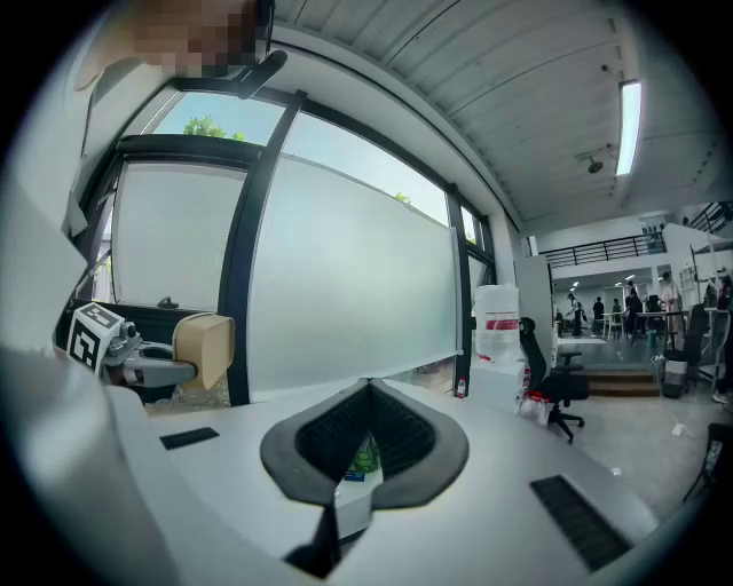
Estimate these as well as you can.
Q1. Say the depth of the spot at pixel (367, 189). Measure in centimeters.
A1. Close to 108.9 centimeters.

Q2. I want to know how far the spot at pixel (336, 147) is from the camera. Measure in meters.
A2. Its depth is about 0.984 meters.

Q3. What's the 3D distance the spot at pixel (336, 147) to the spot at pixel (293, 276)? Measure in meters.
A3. Around 0.983 meters, point to point.

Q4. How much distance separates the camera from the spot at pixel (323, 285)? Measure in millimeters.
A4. The camera is 866 millimeters from the spot at pixel (323, 285).

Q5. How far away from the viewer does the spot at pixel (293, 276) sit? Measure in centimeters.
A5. 78.3 centimeters.

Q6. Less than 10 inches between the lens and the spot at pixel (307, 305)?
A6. no

